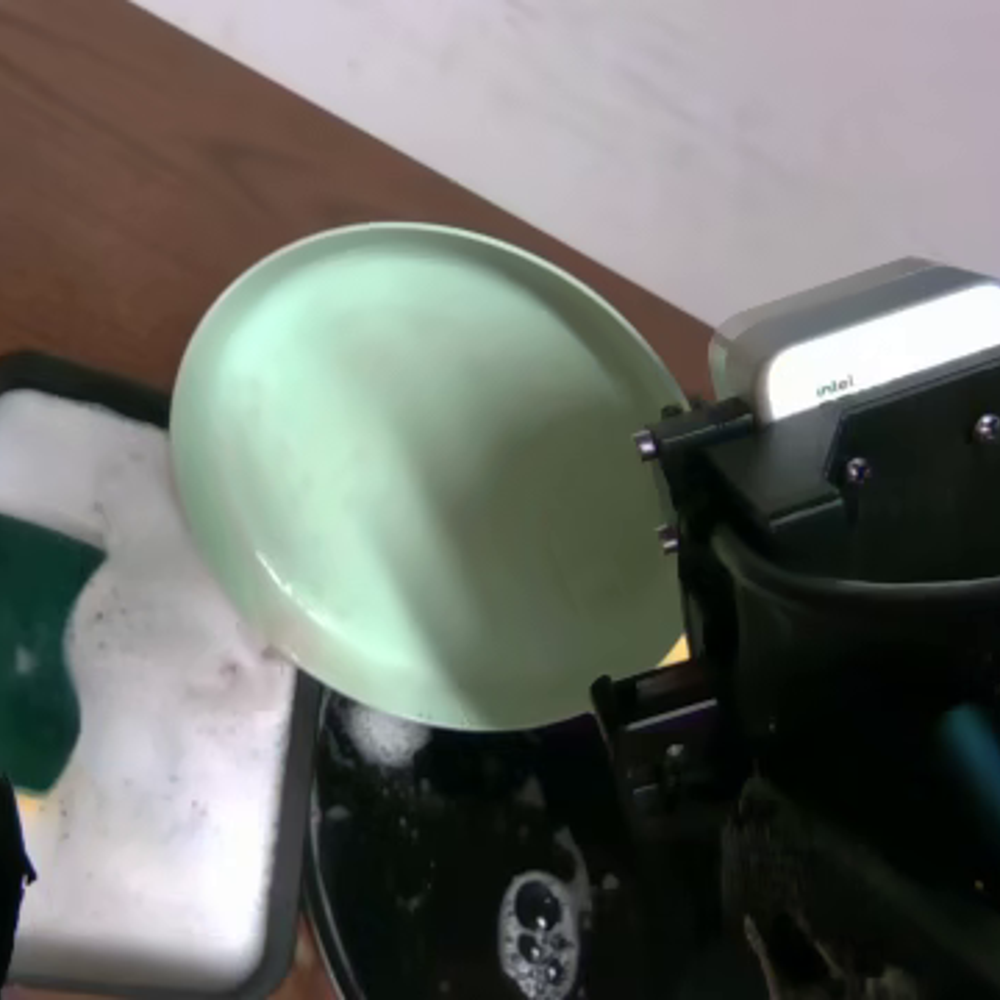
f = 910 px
Operator: Which half of the picture would contain the green sponge at <1, 645>, right or left, after a flip that keeps the top and bottom edges where they are?
Robot: right
Operator: Which side edge, left or right, would the green sponge at <1, 645> leave the frame through if it took the shortest horizontal path out?
Robot: left
